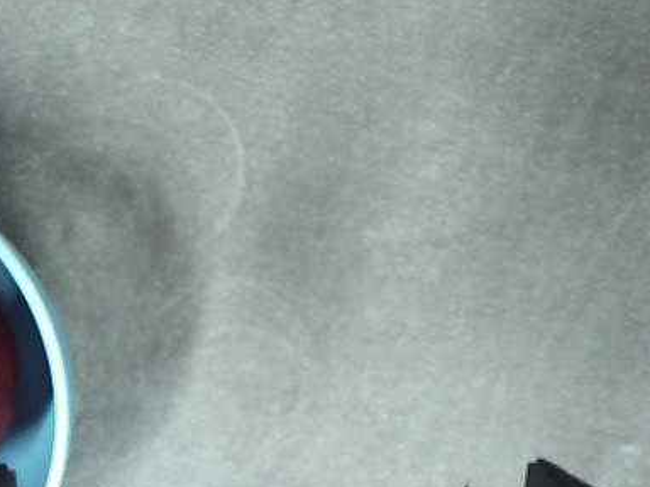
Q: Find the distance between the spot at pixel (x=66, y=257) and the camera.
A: 0.217 m
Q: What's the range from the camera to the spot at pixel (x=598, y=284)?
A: 0.226 m
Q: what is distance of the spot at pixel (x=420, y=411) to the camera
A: 0.222 m
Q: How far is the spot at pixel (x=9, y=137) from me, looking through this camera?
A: 0.217 m
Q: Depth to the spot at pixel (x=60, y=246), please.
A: 0.217 m
